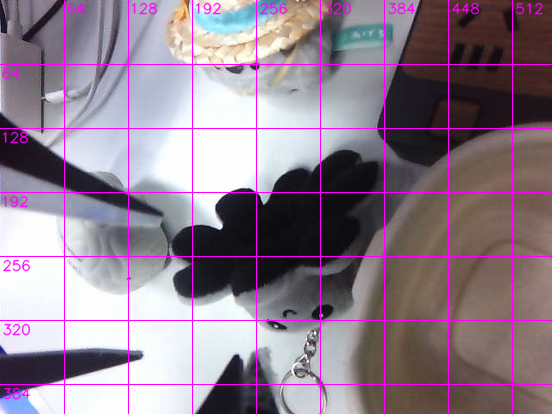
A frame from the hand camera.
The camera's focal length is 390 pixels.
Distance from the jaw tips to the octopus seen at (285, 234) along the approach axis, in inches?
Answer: 2.4 inches
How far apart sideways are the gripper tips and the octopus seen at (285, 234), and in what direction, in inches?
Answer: Right 0.4 inches
